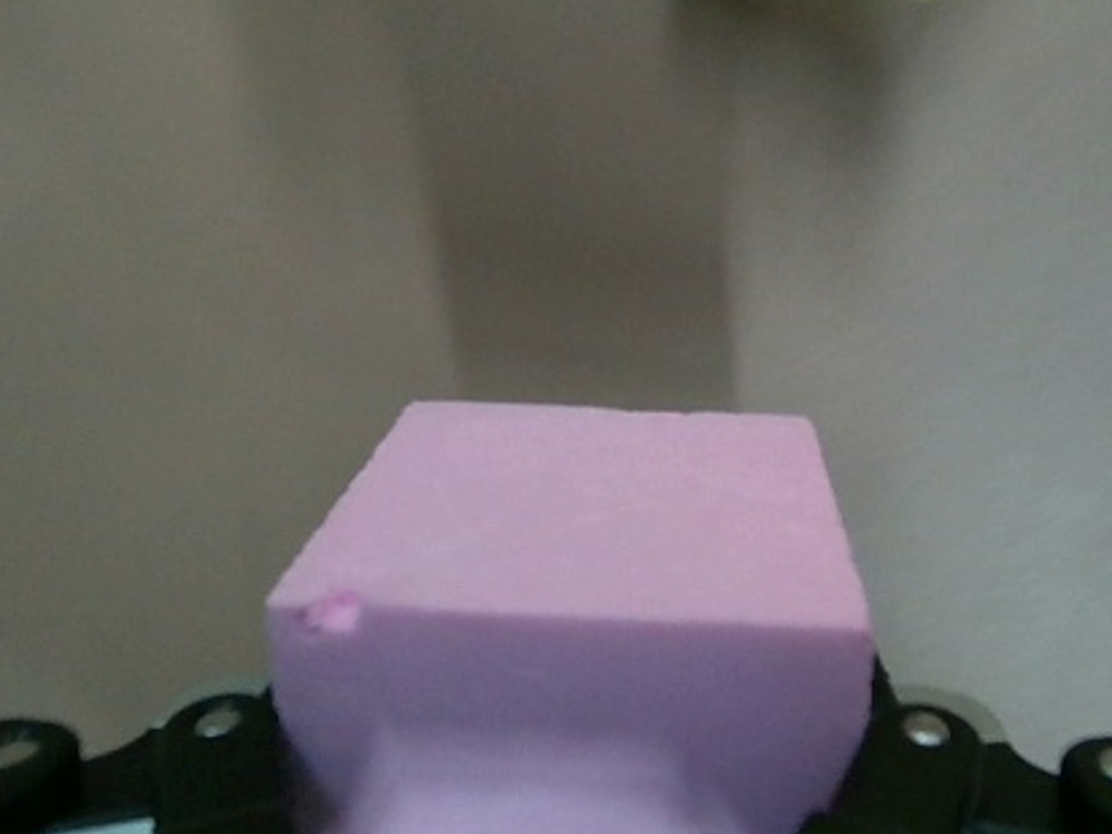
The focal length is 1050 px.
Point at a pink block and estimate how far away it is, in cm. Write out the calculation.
Position in the image: (570, 643)
Edges: (273, 650), (870, 650)
Span in the image = 870 - 273 = 597 px
True span ≈ 6.4 cm
Distance from the camera = focal length * true span / span in the image = 1050 * 6.4 / 597 = 11.3 cm
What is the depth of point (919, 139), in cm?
23.0
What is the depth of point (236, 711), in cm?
11.5
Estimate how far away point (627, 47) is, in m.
0.24
